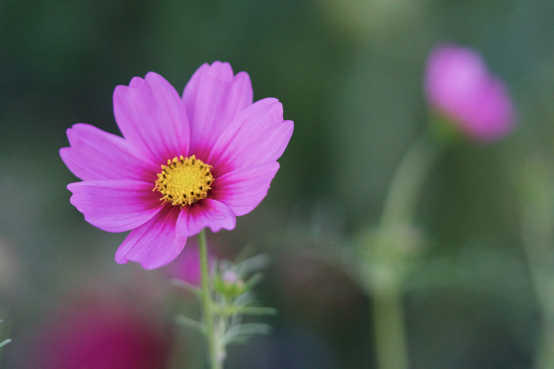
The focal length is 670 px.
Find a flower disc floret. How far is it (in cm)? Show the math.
Location: (184, 180)
Edges: (152, 189), (211, 173)
Size in pixels = sqrt((211 - 152)**2 + (189 - 173)**2) = 61 px
Real size ~ 1.7 cm
Depth = focal length * real size / size in pixels = 670 * 1.7 / 61 = 18.7 cm
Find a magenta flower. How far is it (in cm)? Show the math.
Location: (176, 161)
Edges: (79, 210), (281, 104)
Size in pixels = sqrt((281 - 79)**2 + (210 - 104)**2) = 228 px
Real size ~ 6.2 cm
Depth = focal length * real size / size in pixels = 670 * 6.2 / 228 = 18.2 cm
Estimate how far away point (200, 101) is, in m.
0.18
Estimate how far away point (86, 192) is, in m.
0.17
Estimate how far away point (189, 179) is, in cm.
18.8
